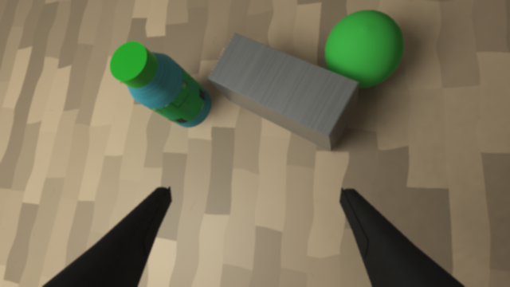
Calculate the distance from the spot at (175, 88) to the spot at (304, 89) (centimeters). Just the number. 10
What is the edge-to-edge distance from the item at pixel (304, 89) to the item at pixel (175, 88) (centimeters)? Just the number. 2
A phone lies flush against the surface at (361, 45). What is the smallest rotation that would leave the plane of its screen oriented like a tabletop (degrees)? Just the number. 23
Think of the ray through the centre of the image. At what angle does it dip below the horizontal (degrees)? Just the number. 69
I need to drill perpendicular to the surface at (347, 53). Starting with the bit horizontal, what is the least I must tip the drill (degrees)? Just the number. 51
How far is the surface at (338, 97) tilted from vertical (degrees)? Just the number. 90
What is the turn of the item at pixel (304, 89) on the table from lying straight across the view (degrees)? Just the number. 31
